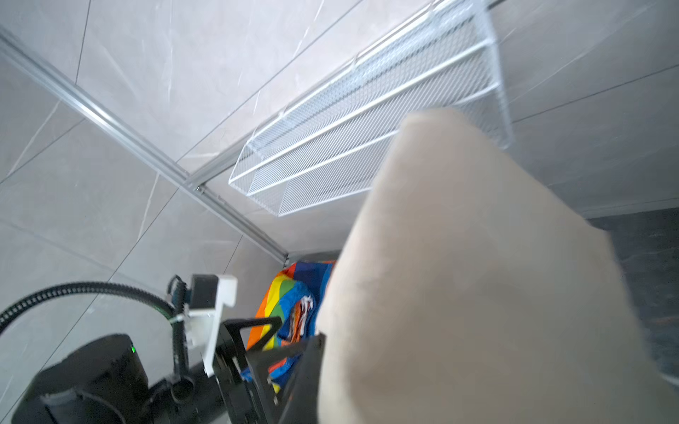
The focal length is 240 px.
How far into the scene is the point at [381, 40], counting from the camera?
The point at [381, 40] appears at a camera distance of 32.3 cm.
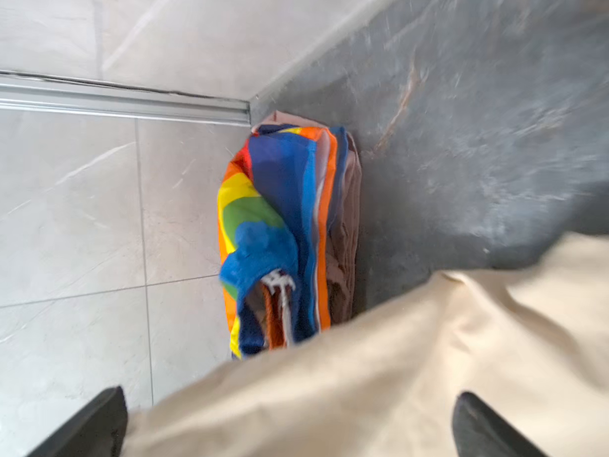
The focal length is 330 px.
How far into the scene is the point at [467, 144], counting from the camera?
The point at [467, 144] appears at a camera distance of 23.6 cm.
